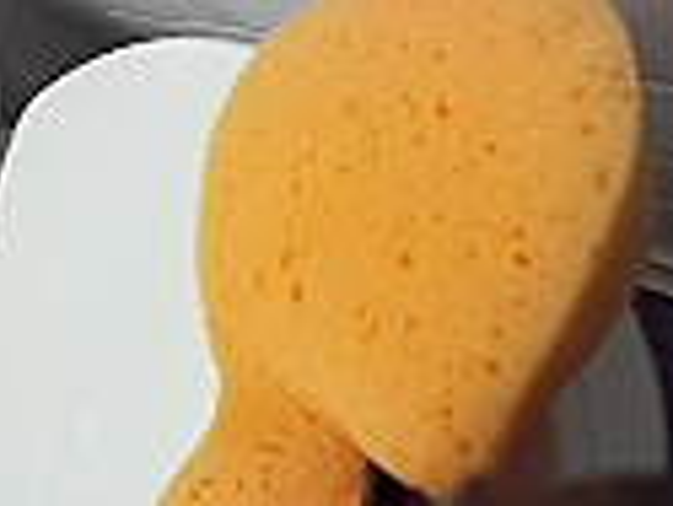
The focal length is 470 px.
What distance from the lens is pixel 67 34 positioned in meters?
0.620

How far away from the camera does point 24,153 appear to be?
0.360 meters

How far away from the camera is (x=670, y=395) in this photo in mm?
492

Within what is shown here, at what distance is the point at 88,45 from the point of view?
0.642 metres

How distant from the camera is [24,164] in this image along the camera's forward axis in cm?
36.1
